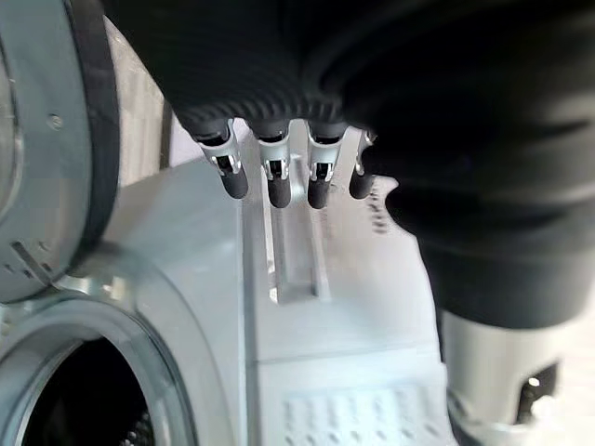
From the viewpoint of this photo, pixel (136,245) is 27.7 cm away.
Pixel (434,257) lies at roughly 7.0 cm from the camera.
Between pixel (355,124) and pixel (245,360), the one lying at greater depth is pixel (245,360).
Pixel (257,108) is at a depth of 7.6 cm.
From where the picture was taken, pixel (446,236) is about 6.2 cm away.
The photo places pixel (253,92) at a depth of 7.2 cm.
